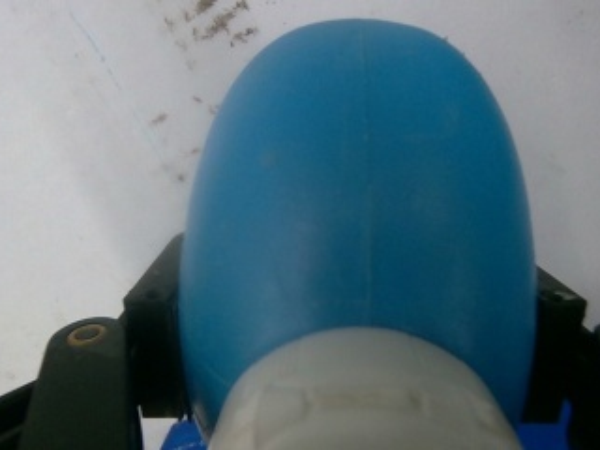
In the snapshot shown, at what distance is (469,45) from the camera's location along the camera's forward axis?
7.45 inches

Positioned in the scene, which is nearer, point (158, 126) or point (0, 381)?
point (158, 126)

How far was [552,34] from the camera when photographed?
0.186 metres

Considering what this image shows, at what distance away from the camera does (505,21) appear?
185 millimetres

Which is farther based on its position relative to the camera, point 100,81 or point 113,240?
point 113,240

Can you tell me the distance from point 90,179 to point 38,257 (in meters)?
0.064

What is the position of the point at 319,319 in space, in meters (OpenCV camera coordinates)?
(0.003, 0.014, 0.061)

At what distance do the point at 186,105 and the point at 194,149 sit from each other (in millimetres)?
22

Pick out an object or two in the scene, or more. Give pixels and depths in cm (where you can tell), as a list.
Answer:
- bottle [362, 188]: 6.5 cm
- white cap [362, 394]

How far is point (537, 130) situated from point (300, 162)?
0.179 metres

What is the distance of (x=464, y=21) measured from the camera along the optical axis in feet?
0.611

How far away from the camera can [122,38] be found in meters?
0.196

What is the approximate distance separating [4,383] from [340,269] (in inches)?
12.30

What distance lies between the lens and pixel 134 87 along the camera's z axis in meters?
0.204

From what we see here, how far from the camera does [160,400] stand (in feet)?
0.252

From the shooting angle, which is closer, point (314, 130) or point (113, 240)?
point (314, 130)

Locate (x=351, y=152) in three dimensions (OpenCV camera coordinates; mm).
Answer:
(8, -12, 67)

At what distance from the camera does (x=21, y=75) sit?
0.673ft
